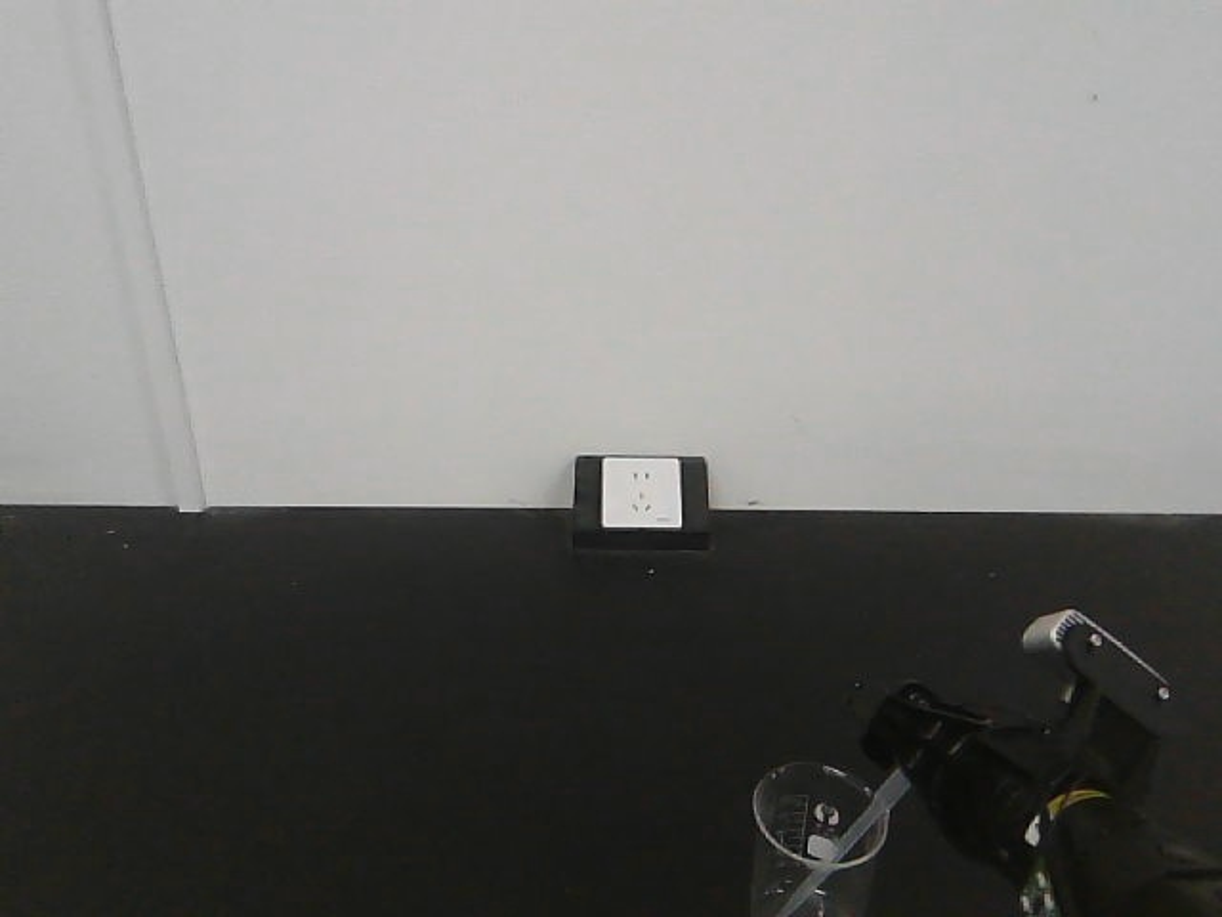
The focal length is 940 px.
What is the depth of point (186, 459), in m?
1.058
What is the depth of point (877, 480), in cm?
106.3
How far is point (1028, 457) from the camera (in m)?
1.057
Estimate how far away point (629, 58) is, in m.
0.884
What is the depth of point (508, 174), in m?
0.926
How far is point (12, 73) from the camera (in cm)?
88.4
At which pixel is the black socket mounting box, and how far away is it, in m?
(695, 533), 0.991 m
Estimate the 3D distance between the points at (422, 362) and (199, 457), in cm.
28.8
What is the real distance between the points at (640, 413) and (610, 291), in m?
0.141
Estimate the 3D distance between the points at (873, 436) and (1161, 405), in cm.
31.0
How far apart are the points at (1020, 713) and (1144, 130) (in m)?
0.696
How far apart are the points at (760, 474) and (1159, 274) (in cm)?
45.5
